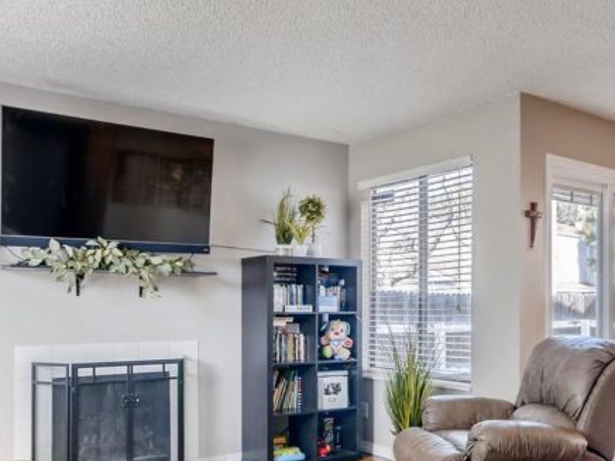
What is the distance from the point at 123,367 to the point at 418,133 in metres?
2.65

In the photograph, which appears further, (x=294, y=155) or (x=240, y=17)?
(x=294, y=155)

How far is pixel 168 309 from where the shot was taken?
492 centimetres

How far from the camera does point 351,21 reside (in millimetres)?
3382

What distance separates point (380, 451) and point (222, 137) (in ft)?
8.73

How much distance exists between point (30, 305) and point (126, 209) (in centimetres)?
83

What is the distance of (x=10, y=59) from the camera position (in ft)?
13.4

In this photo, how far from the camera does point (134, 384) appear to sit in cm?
447

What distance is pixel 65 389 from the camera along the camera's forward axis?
431 cm

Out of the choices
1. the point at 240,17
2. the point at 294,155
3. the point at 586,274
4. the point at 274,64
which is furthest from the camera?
the point at 294,155

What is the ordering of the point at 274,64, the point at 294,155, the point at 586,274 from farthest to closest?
1. the point at 294,155
2. the point at 586,274
3. the point at 274,64

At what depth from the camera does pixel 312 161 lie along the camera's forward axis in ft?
18.6

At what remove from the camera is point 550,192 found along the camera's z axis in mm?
4458

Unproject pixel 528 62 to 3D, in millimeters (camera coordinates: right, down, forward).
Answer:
(1231, -920, 3810)

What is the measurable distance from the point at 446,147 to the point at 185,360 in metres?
2.37

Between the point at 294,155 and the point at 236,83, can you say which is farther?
the point at 294,155

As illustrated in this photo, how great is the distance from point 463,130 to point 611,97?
0.97 metres

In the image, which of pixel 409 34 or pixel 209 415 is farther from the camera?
pixel 209 415

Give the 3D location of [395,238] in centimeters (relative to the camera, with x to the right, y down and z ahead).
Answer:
(70, 7, 531)

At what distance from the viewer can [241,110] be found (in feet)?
16.3

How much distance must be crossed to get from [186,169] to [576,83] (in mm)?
2579

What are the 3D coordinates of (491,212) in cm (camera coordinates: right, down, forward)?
(121, -11, 444)

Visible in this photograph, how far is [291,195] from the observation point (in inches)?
218
